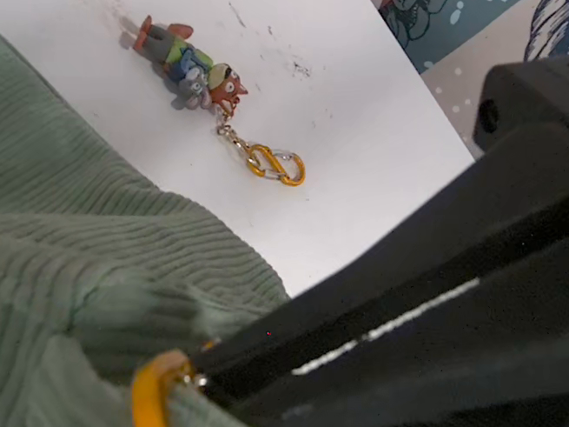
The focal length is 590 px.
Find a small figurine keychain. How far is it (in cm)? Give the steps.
Position in the image: (205, 83)
Endpoints: (144, 22), (301, 183)
Size in pixels = √((301 - 144)² + (183 - 22)²) = 225 px
True size ≈ 14.9 cm
Depth = focal length · true size / size in pixels = 590 · 14.9 / 225 = 39.1 cm
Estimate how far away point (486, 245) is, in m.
0.096
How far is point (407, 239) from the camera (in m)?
0.100
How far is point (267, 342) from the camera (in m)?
0.096
